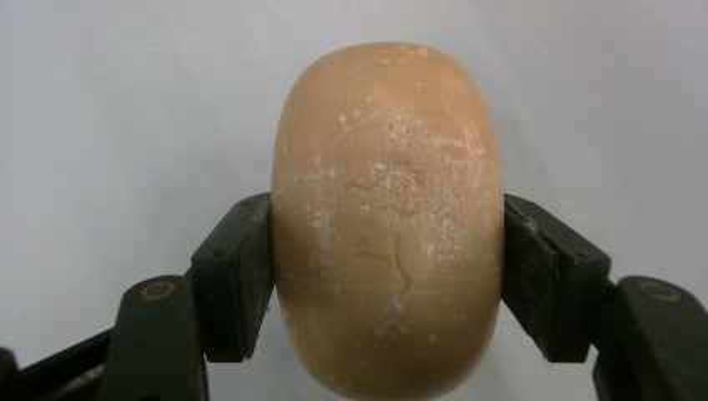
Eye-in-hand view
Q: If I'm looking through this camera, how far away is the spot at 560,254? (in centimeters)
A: 6.9
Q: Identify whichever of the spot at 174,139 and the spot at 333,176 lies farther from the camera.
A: spot at 174,139
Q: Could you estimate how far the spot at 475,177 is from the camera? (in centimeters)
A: 7.4
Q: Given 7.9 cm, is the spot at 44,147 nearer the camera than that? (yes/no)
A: no
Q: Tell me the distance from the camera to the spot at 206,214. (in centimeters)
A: 14.1
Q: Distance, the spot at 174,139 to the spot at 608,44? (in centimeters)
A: 16.9
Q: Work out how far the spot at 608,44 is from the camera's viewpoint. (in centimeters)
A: 13.4
